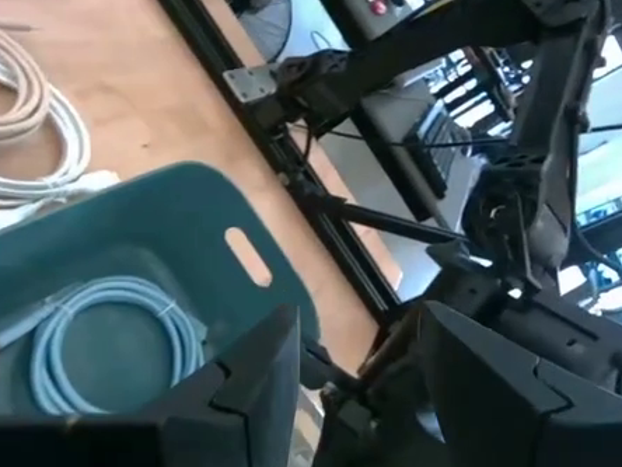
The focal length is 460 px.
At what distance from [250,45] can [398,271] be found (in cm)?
46.6

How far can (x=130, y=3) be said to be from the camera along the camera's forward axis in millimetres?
587

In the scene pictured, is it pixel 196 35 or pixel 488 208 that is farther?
pixel 196 35

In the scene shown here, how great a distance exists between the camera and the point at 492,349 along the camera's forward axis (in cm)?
7.8

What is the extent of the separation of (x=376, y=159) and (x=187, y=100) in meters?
0.477

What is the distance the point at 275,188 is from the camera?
2.154ft

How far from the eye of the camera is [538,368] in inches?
2.79

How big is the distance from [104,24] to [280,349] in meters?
0.574

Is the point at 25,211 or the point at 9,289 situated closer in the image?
the point at 9,289

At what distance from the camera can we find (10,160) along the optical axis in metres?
0.372

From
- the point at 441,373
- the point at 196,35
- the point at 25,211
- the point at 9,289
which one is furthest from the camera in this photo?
the point at 196,35

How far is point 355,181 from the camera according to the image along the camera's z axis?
850 millimetres

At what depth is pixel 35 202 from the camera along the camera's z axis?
364mm

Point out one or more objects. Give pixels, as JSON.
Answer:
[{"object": "blue cable", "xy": [116, 337]}]

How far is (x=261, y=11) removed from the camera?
6.525 ft

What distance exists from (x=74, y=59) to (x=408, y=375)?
45.1cm

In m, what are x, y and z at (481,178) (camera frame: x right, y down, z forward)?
(0.127, -0.041, 0.336)

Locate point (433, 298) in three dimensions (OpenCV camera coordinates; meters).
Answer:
(0.086, 0.045, 0.315)
